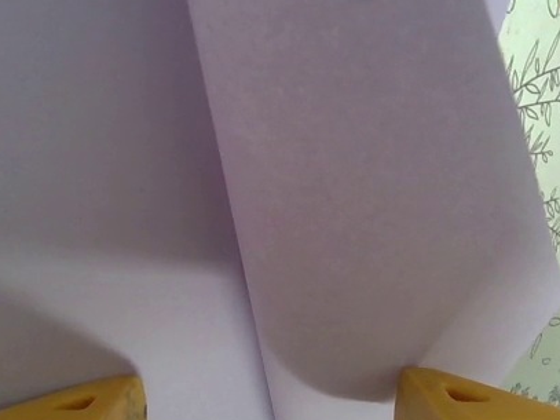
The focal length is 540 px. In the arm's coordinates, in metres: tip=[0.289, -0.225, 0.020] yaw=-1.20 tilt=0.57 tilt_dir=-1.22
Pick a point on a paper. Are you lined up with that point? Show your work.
Paper: pixel (30, 141)
Spot straight below the gripper: (233, 356)
Error right in the picture ~ -0.027 m
Error up in the picture ~ 0.049 m
Picture right, in the arm's axes = (cos(yaw), sin(yaw)) = (cos(-1.20), sin(-1.20)) = (0.362, -0.932)
Picture up, in the arm's axes = (-sin(yaw), cos(yaw)) = (0.932, 0.362)
Move = error right * picture right + error up * picture up = -0.027 * (0.362, -0.932) + 0.049 * (0.932, 0.362) = (0.036, 0.043) m
New position = tip + move = (0.289, -0.225) + (0.036, 0.043) = (0.325, -0.182) m
Length of the move = sqrt(0.036**2 + 0.043**2) = 0.056 m
Lined up (within 0.02 m)? 0.056 >= 0.02, so no
